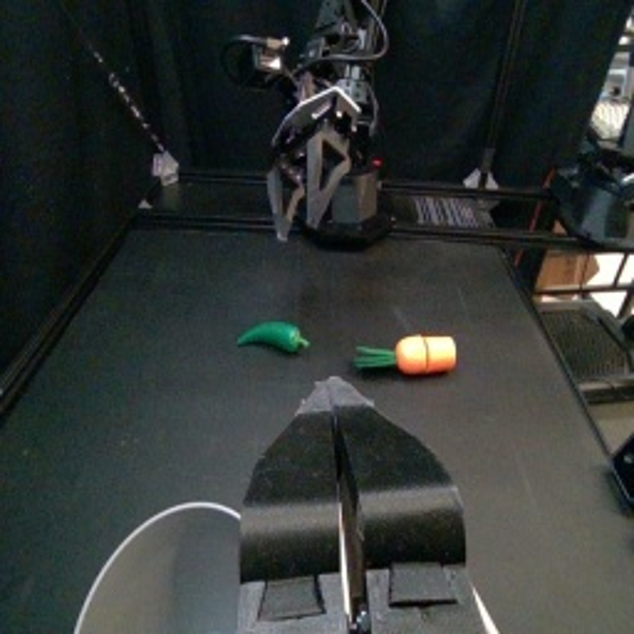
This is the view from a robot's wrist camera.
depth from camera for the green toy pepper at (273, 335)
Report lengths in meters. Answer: 0.552 m
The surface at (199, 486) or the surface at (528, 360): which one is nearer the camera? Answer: The surface at (199, 486)
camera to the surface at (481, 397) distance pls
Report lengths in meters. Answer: 0.510 m
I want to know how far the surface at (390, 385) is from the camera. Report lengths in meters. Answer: 0.526 m
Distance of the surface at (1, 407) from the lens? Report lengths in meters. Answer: 0.485 m
